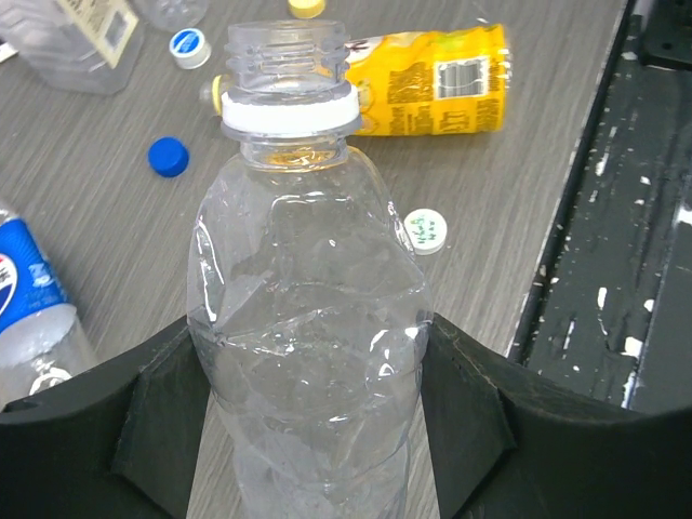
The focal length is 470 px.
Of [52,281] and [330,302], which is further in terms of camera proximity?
[52,281]

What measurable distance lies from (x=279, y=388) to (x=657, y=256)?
0.294m

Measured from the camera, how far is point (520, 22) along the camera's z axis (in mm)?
373

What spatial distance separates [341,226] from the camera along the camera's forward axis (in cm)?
10.2

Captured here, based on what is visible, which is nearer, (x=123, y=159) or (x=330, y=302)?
(x=330, y=302)

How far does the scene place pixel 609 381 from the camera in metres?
0.287

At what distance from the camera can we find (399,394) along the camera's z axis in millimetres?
121

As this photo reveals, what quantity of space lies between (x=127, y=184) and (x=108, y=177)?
19mm

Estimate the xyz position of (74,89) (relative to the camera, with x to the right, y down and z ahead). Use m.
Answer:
(-0.237, -0.148, 0.392)

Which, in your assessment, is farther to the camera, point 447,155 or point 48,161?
point 48,161

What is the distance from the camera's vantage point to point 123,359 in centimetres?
9.7

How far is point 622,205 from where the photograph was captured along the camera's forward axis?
0.319 m

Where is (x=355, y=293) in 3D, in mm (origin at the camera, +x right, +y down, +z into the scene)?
(2, 8, 106)

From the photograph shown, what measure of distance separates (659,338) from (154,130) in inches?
15.33

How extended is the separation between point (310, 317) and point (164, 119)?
33.5 centimetres

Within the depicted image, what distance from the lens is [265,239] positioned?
0.324ft

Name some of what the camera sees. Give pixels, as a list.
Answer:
- crumpled clear bottle (308,324)

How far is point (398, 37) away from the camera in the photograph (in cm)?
32.0
